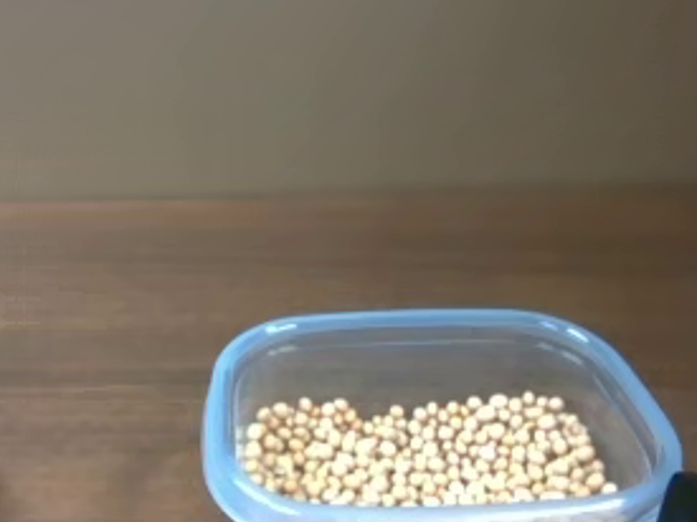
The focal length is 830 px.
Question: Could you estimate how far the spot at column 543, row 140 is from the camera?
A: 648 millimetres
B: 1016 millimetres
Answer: A: 648 millimetres

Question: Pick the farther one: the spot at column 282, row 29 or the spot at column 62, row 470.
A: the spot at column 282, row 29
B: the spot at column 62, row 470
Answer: A: the spot at column 282, row 29

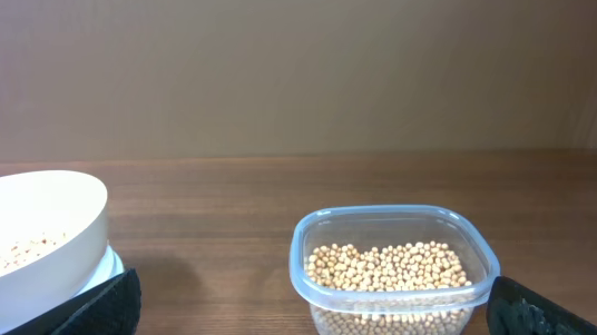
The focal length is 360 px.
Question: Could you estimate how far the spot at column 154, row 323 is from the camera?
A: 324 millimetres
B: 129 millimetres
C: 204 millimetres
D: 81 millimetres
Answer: A: 324 millimetres

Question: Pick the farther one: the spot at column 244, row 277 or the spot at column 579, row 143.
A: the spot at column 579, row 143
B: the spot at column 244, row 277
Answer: A: the spot at column 579, row 143

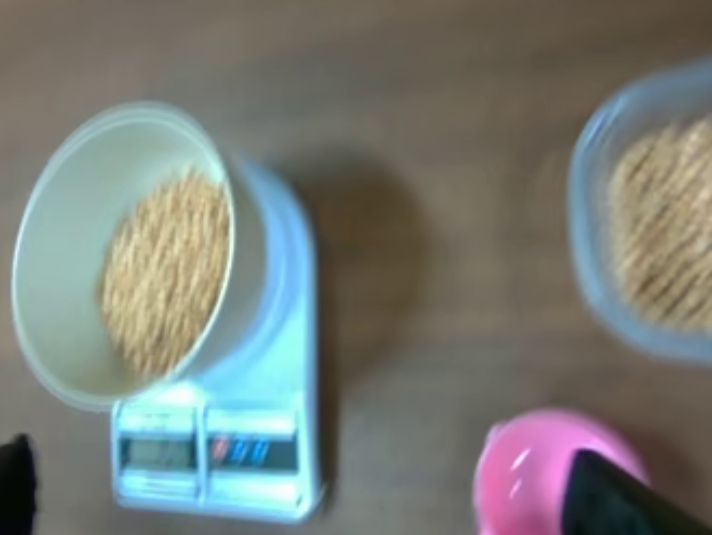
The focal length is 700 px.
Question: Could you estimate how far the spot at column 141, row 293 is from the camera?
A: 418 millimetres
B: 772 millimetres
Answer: A: 418 millimetres

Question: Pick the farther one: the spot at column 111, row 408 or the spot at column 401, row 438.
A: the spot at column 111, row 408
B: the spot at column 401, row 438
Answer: A: the spot at column 111, row 408

